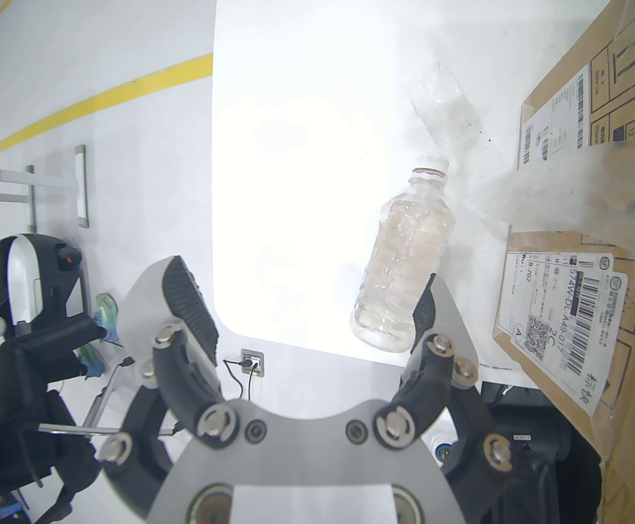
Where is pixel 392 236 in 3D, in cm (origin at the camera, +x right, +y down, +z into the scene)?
(7.4, -2.4, 20.9)

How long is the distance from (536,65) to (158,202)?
133.9cm

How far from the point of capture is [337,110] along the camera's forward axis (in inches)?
10.45

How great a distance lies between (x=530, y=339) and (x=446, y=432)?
48.3 centimetres

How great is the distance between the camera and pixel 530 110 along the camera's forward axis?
0.636ft

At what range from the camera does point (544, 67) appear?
0.20 metres

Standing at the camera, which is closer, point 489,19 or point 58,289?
point 489,19

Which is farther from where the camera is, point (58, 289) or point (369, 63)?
point (58, 289)

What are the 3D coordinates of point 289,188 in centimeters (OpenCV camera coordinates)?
(-2.4, -9.2, 29.4)

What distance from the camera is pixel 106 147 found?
122.5 centimetres

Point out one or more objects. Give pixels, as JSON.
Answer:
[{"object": "clear plastic bottle", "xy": [404, 257]}]

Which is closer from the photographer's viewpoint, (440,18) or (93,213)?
(440,18)

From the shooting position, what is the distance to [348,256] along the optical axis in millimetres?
280

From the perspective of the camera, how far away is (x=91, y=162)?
127.6 cm

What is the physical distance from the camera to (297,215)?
29.4cm

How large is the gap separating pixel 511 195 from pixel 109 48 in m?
1.95

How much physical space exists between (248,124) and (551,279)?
0.34 m

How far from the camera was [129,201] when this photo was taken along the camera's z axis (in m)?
1.20
